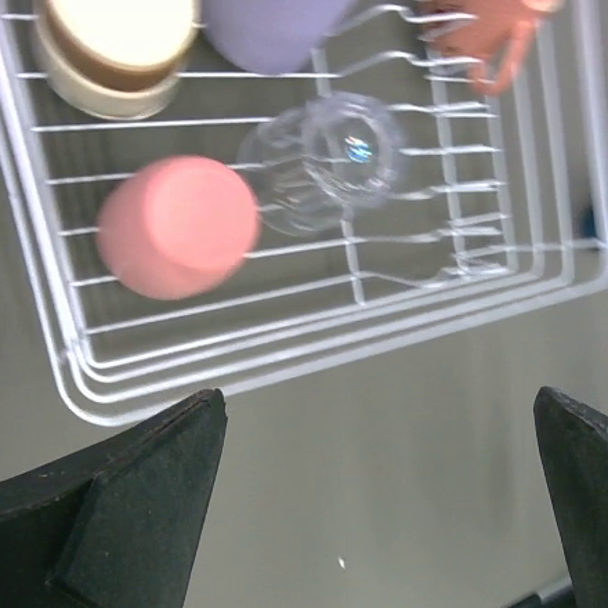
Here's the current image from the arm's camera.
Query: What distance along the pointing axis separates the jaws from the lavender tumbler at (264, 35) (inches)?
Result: The lavender tumbler at (264, 35) is 10.8in ahead.
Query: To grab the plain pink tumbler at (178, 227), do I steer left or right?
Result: Going by the photo, left.
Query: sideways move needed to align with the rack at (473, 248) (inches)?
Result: Something like 3.4in right.
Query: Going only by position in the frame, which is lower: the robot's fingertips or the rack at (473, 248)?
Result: In the frame, the robot's fingertips appear lower than the rack at (473, 248).
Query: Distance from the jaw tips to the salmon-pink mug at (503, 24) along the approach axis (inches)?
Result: Estimated 14.3in.
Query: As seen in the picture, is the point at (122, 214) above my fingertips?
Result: Yes.
